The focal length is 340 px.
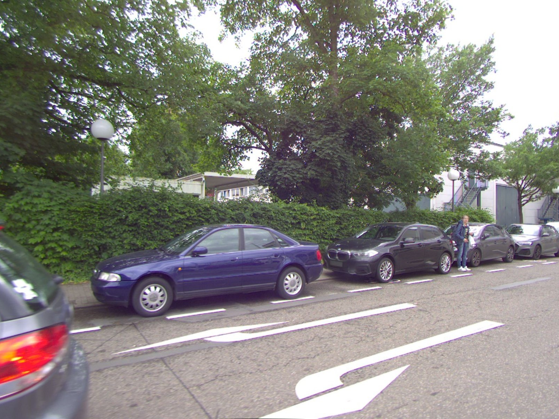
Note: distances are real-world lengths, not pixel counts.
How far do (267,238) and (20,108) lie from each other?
6.33m

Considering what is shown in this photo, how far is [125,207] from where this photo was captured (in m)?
8.43

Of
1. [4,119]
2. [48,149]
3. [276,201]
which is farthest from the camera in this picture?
[276,201]

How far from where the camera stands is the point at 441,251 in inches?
407

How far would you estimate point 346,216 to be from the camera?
42.4ft

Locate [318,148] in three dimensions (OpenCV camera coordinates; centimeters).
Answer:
(132, -197, 1171)

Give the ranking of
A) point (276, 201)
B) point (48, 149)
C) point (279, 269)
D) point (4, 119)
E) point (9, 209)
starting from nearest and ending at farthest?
1. point (279, 269)
2. point (9, 209)
3. point (4, 119)
4. point (48, 149)
5. point (276, 201)

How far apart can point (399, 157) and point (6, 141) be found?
11874 mm

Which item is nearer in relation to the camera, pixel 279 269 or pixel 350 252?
pixel 279 269

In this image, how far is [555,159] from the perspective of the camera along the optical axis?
1023 inches

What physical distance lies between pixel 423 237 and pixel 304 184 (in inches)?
202

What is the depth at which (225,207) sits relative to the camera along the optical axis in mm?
10275

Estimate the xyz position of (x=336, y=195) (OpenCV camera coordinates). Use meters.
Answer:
(2.39, -0.56, 14.55)

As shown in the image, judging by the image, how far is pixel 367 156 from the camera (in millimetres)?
20571

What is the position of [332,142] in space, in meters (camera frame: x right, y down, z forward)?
(1.79, -2.19, 11.76)

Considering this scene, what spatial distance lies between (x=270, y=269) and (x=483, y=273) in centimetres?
672

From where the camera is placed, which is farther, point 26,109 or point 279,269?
point 26,109

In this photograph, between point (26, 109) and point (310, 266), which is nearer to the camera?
point (310, 266)

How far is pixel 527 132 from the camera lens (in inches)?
1081

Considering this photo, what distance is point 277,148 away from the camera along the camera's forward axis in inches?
529

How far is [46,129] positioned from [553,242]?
20506 mm

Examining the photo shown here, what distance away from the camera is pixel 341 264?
8738 mm

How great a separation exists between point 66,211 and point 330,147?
8059mm
